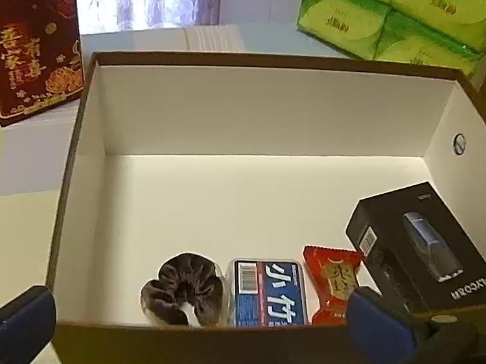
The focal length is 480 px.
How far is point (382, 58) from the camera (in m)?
0.583
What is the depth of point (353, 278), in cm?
35.2
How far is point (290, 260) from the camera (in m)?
0.389
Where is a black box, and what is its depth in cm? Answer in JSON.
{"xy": [423, 261], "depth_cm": 34.0}
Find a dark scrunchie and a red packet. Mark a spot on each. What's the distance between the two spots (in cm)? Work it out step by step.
Dark scrunchie: pixel (189, 279), depth: about 33.4 cm
Red packet: pixel (333, 267), depth: about 35.6 cm
Offset across the image: about 10.9 cm
Depth offset = 35.6 - 33.4 = 2.2 cm
Total distance = sqrt(offset across the image^2 + depth offset^2) = sqrt(10.9^2 + 2.2^2) = 11.1 cm
